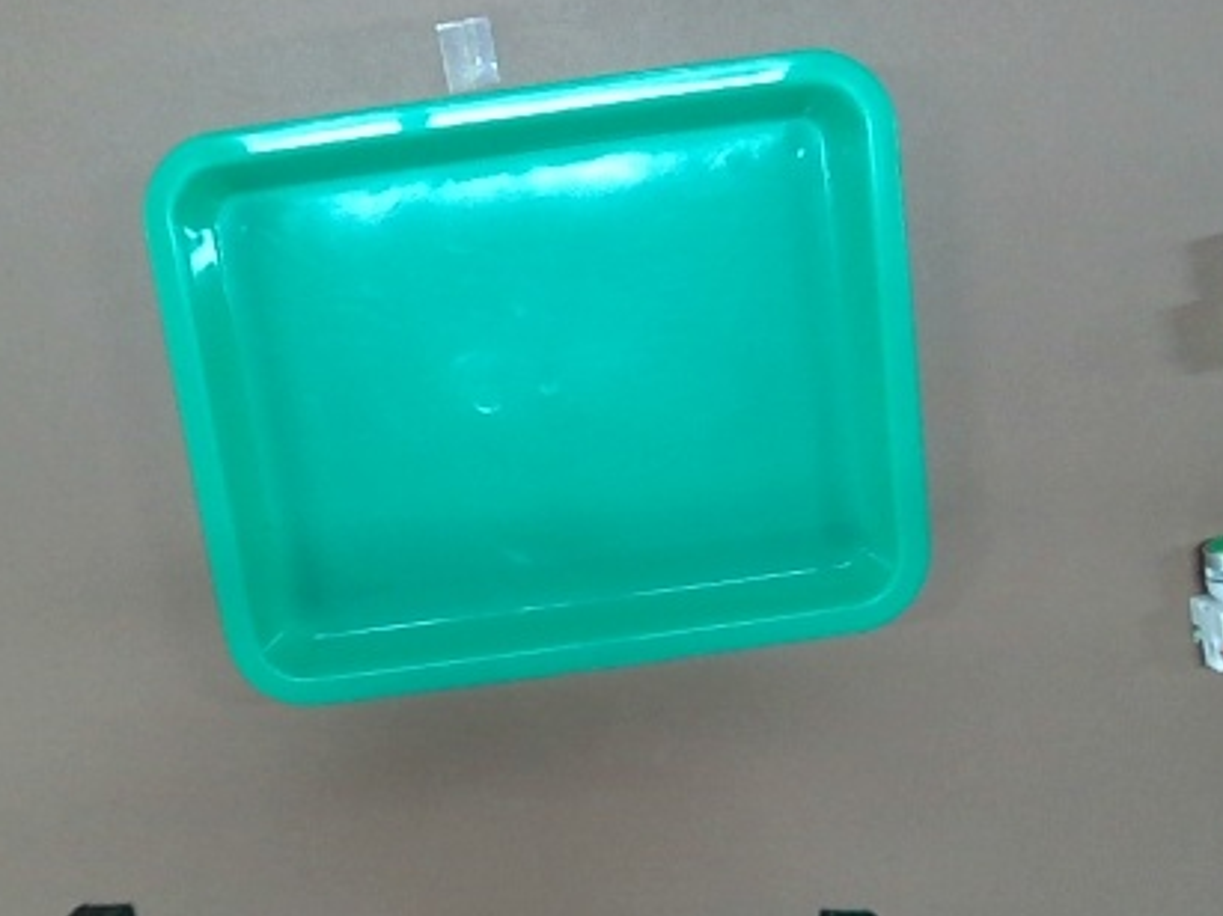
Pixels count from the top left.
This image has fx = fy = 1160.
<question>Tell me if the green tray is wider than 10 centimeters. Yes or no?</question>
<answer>Yes</answer>
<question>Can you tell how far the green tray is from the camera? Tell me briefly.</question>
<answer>Roughly 55 centimeters.</answer>
